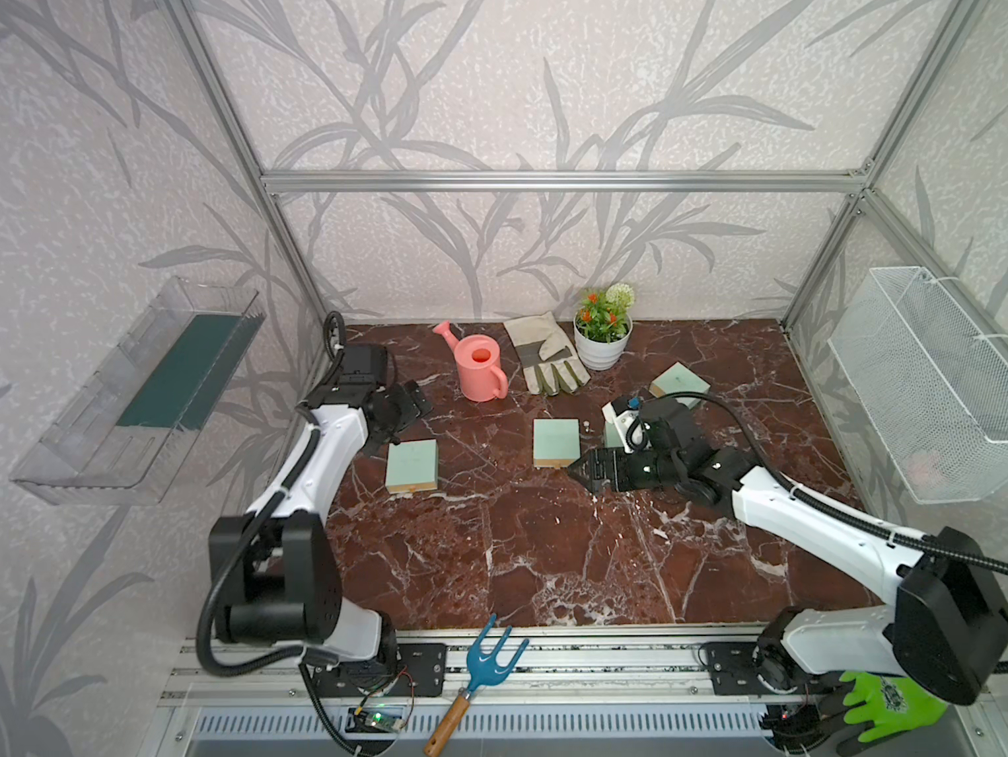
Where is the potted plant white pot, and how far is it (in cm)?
(602, 323), 102.3 cm
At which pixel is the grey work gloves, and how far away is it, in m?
(551, 363), 1.139 m
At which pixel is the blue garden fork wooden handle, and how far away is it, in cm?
(482, 670), 75.6 cm
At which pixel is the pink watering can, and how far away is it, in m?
(481, 378), 1.026 m
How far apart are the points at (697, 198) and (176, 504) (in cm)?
110.3
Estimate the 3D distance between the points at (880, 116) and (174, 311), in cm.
125.6
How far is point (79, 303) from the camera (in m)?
0.606
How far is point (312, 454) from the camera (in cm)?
52.6
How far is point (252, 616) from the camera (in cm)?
43.1
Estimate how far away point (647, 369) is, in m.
1.145
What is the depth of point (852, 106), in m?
0.875
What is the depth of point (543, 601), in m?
0.822
